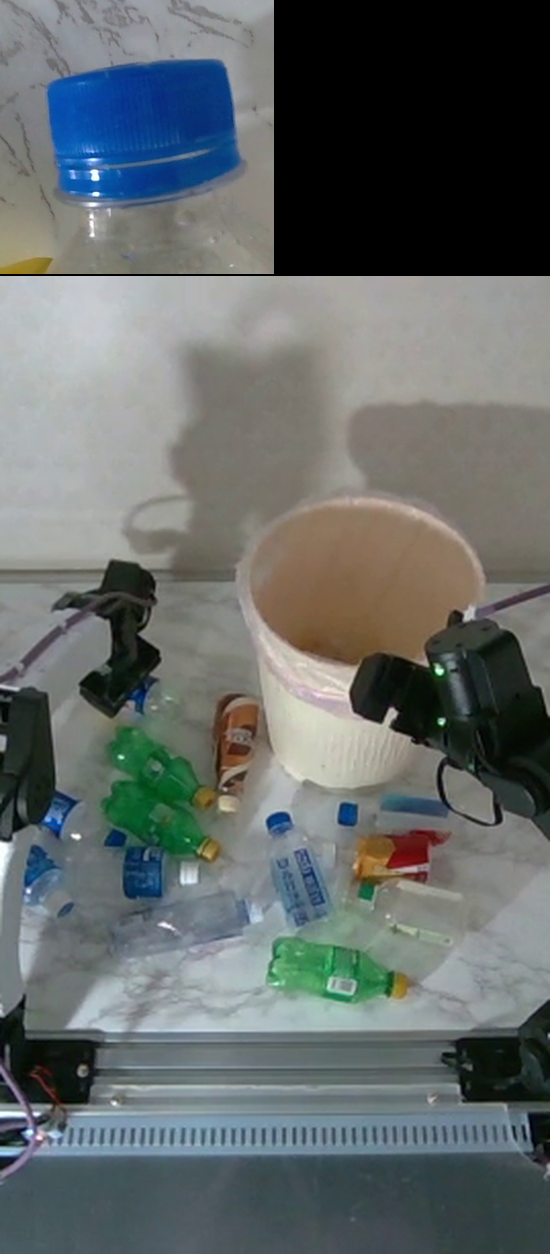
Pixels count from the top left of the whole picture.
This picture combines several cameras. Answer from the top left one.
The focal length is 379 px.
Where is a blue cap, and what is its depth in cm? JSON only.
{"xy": [144, 130], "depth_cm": 6.9}
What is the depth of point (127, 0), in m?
0.082
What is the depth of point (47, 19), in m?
0.079
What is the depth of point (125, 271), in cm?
7.1
